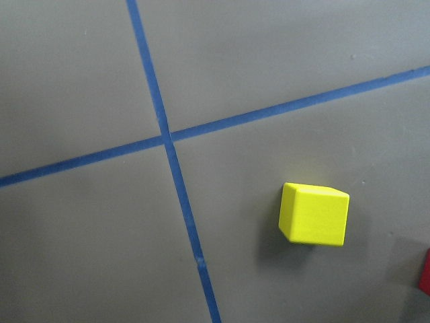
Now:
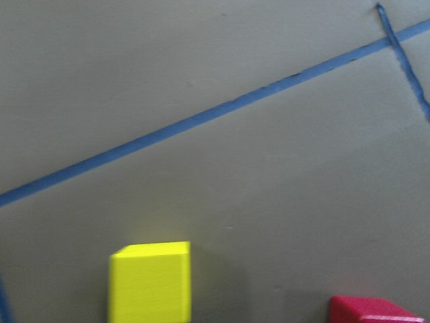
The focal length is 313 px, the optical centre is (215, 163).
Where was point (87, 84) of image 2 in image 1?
[268, 45]
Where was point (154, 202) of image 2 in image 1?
[307, 153]
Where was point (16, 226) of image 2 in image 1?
[200, 154]
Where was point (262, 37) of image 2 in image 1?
[420, 24]
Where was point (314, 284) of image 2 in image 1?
[419, 235]
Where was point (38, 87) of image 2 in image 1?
[228, 42]
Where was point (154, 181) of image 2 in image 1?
[310, 136]
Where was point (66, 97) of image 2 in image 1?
[250, 54]
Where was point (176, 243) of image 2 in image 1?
[325, 188]
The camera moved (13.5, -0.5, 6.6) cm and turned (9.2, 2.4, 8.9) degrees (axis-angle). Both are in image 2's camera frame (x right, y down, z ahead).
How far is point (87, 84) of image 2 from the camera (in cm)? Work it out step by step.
In image 1: (268, 45)
Lens distortion: small
Corrected for the turn = (268, 45) rotated by (-9.2, -2.4, -8.9) degrees = (238, 95)
Shift in x = 238 - 87 = 151 px
Pixels from centre = 238 - 215 = 23 px
Depth = (focal length × move right - pixels from centre × move ahead) / shift = (313 × 13.5 - 23 × 6.6) / 151 = (4225.5 - 151.8) / 151 = 4073.7 / 151 = 27.0 cm
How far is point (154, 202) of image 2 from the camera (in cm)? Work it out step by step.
In image 1: (307, 153)
Lens distortion: small
Corrected for the turn = (307, 153) rotated by (-9.2, -2.4, -8.9) degrees = (295, 190)
Shift in x = 295 - 154 = 141 px
Pixels from centre = 295 - 215 = 80 px
Depth = (focal length × move right - pixels from centre × move ahead) / shift = (313 × 13.5 - 80 × 6.6) / 141 = (4225.5 - 528) / 141 = 3697.5 / 141 = 26.2 cm
